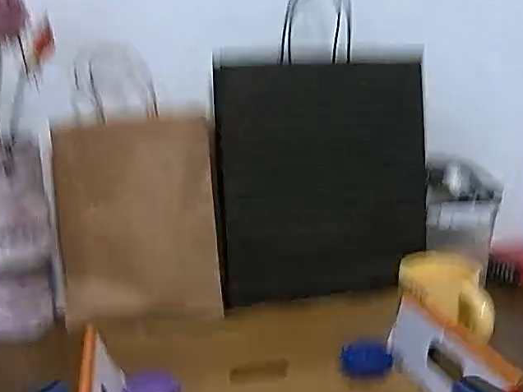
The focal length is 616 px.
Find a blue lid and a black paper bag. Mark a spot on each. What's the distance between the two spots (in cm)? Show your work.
Blue lid: pixel (366, 360), depth ~ 59.8 cm
Black paper bag: pixel (319, 177), depth ~ 72.7 cm
Offset across the image ~ 19.6 cm
Depth offset = 72.7 - 59.8 = 12.9 cm
Total distance = sqrt(offset across the image**2 + depth offset**2) = sqrt(19.6**2 + 12.9**2) = 23.5 cm
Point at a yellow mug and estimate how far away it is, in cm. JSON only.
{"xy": [455, 296], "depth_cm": 63.7}
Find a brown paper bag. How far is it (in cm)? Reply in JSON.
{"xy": [138, 219], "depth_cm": 75.0}
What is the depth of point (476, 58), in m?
0.831
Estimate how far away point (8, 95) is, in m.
0.755
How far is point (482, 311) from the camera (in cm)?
60.8
